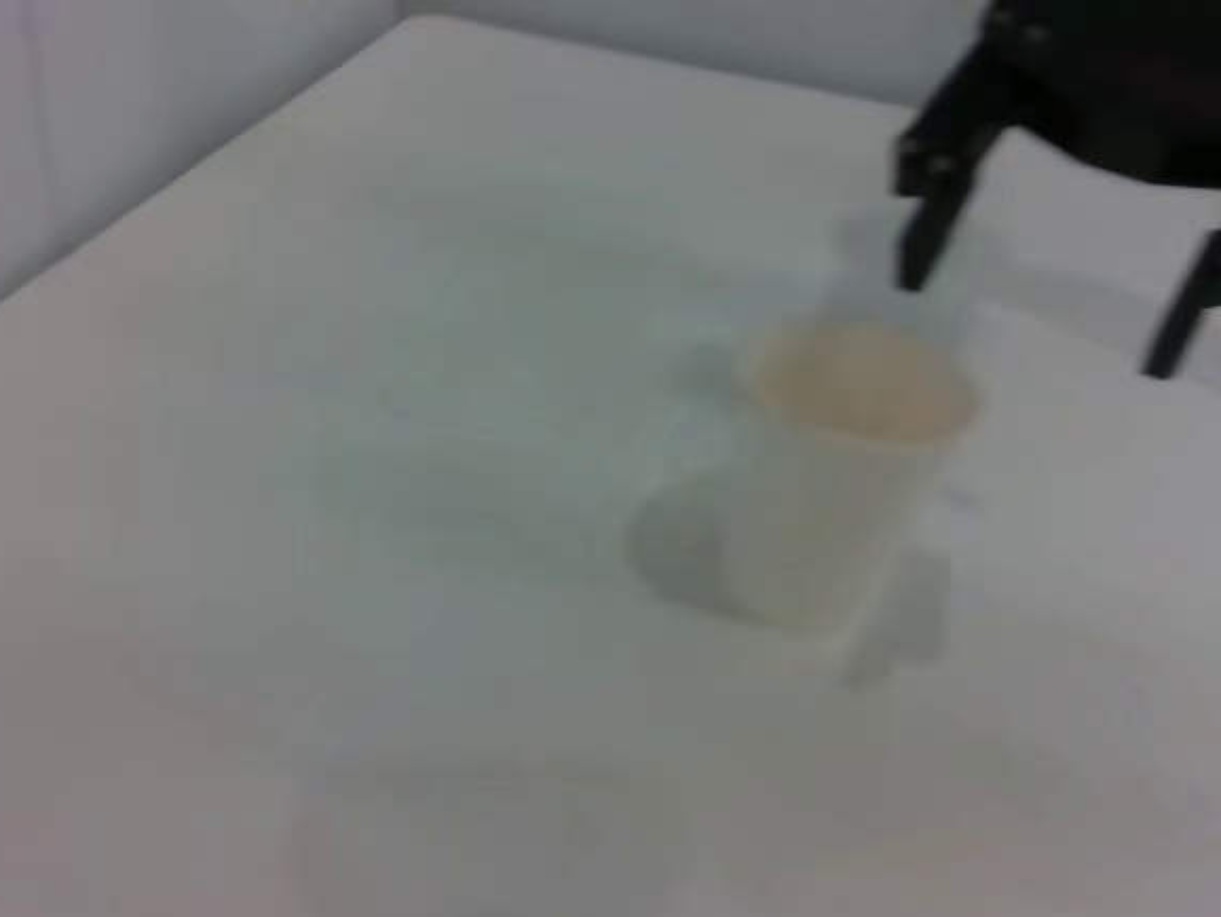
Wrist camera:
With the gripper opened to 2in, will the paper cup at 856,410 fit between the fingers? no
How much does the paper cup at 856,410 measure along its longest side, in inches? About 3.9in.
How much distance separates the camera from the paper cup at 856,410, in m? The paper cup at 856,410 sits about 0.407m away.
